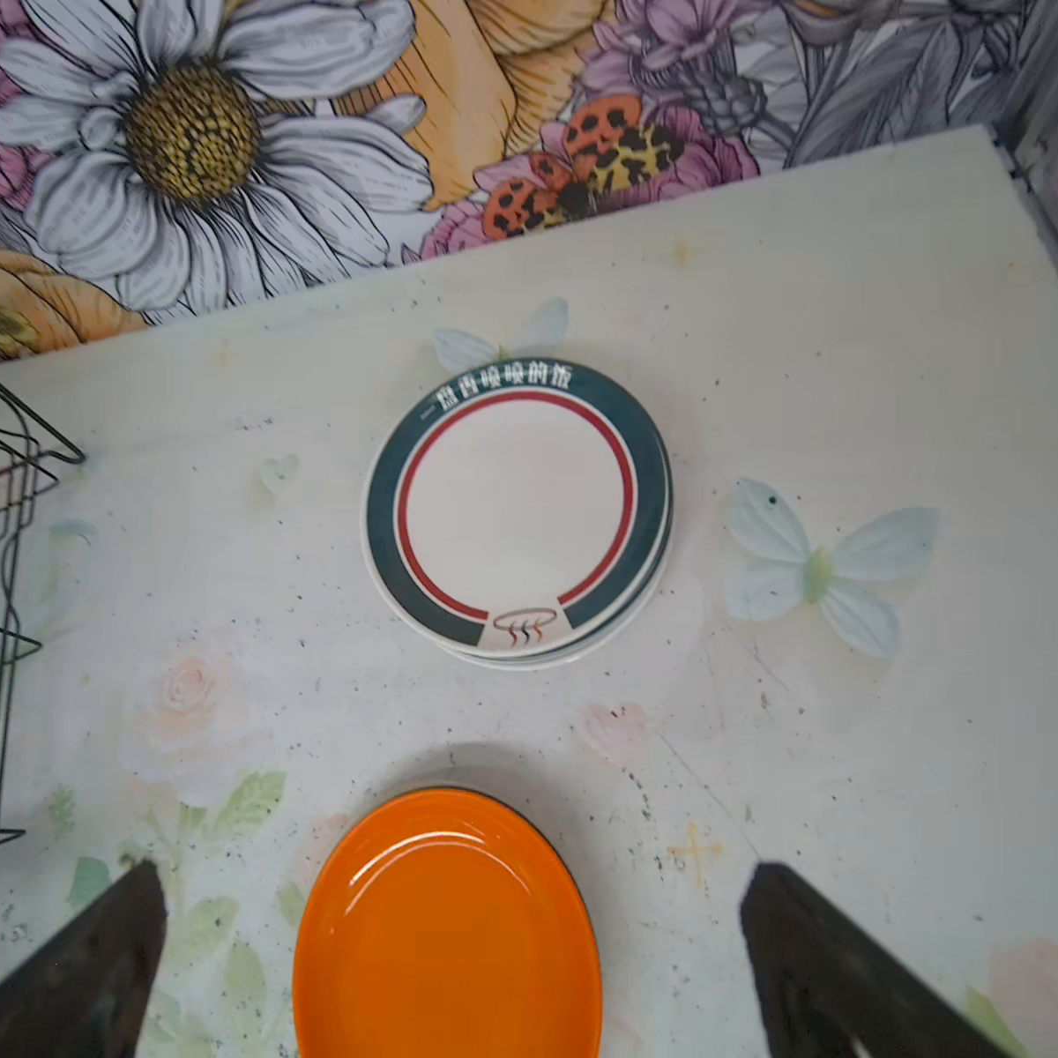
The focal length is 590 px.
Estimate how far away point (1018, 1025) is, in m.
0.247
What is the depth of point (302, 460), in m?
0.450
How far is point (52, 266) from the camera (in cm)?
49.9
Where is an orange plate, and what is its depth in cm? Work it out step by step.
Location: (445, 949)
Opposite edges: (301, 923), (590, 923)
Size in the image = 590 - 301 = 289 px
Real size: about 14.7 cm
Depth = focal length * real size / size in the image = 590 * 14.7 / 289 = 30.0 cm
